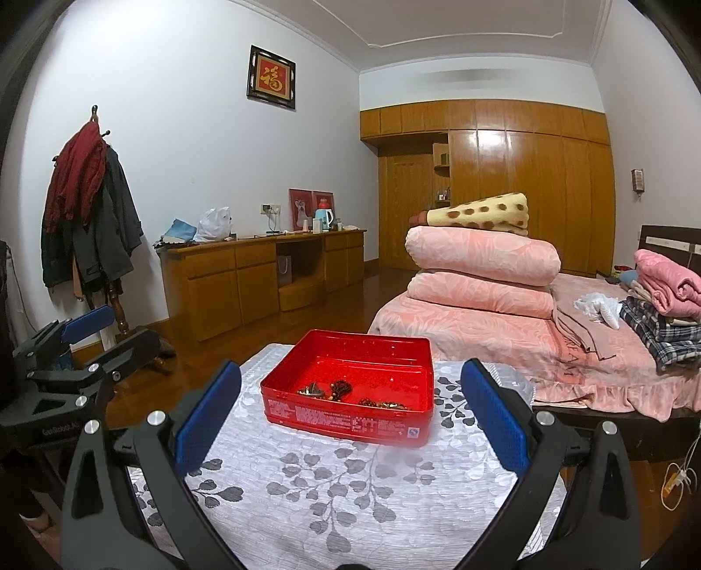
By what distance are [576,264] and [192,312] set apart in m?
3.90

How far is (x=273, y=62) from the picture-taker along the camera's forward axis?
6.579 feet

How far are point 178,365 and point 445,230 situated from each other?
164.2cm

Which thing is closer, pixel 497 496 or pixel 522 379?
pixel 497 496

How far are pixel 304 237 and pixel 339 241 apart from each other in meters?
0.60

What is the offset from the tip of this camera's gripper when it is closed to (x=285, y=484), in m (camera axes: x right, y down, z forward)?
(-0.082, 0.203, 0.126)

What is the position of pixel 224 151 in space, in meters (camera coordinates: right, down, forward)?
(-1.086, -1.156, 1.907)

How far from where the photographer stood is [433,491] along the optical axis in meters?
0.24

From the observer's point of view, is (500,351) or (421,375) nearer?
(421,375)

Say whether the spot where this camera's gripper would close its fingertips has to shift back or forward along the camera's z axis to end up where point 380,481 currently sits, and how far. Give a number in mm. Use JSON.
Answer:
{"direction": "forward", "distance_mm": 136}

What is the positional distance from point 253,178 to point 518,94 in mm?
3398

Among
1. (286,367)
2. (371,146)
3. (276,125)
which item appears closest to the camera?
(286,367)

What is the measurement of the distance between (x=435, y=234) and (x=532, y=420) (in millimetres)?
1046

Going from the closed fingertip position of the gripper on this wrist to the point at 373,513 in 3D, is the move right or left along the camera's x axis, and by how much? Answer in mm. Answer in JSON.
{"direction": "right", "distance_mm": 22}

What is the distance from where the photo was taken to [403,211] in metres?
4.03

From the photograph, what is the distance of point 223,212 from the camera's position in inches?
67.03

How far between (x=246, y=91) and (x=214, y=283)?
185.0 cm

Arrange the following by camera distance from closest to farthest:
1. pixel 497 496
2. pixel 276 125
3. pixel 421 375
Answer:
pixel 497 496, pixel 421 375, pixel 276 125

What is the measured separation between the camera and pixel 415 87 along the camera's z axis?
2.97 m

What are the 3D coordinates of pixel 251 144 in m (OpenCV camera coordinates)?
(-0.933, -1.325, 2.115)

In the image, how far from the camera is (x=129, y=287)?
140.6cm

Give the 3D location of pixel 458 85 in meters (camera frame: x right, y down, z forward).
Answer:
(1.443, -2.728, 2.664)

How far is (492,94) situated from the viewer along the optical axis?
247.7cm

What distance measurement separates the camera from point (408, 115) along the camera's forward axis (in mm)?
3144

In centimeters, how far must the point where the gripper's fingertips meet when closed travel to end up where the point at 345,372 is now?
41.8

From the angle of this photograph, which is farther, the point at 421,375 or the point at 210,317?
the point at 210,317

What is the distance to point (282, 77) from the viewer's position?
2.17 meters
